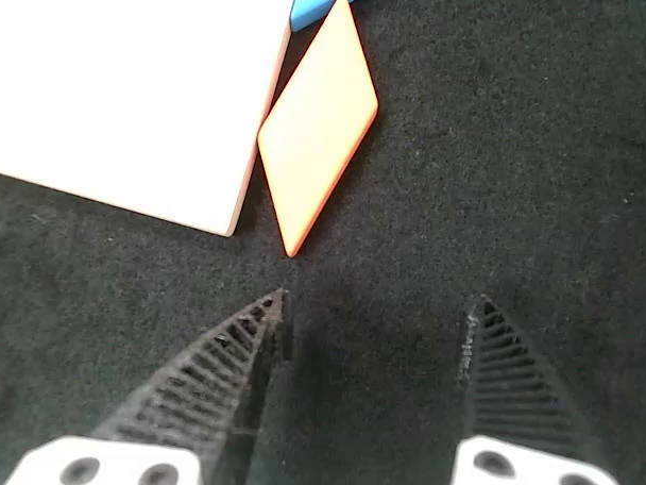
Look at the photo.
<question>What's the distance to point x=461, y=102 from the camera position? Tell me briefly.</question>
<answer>5 in or so.</answer>
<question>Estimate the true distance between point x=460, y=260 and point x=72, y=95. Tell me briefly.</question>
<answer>I'd say 5 in.</answer>
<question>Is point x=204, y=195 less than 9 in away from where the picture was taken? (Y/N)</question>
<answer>Y</answer>
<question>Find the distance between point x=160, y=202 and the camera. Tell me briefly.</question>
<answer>Approximately 5 in.</answer>
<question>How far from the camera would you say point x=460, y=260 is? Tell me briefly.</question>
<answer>Point x=460, y=260 sits about 5 in away.</answer>
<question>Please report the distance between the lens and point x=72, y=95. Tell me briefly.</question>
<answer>Somewhere near 5 in.</answer>
